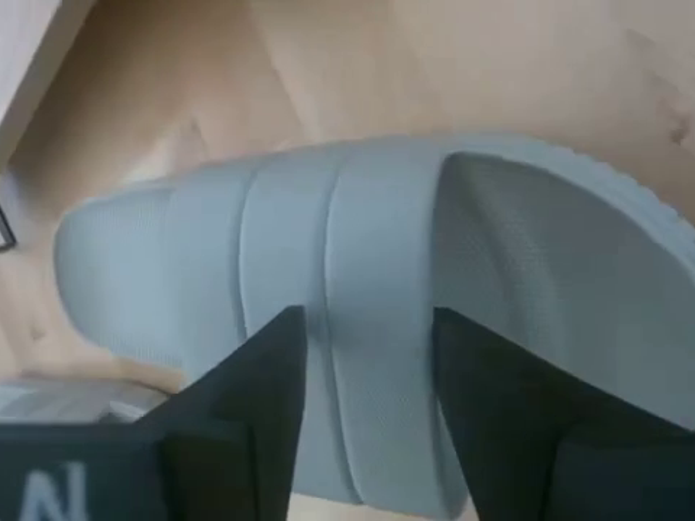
The camera sees point (132,278) at a depth of 7.2 inches.
The camera depth at point (404,178) is 4.0 inches.
When point (613,384) and point (262,395) are compared by camera distance, the farther is point (613,384).
The distance from the camera to point (493,294) comes out to 5.0 inches.
Relative to the camera, point (692,301) sits at a depth of 4.3 inches.
The straight-line distance between point (520,267) and point (132,278) is 5.7 inches.
In camera coordinates, point (520,267) has a depth of 4.9 inches.
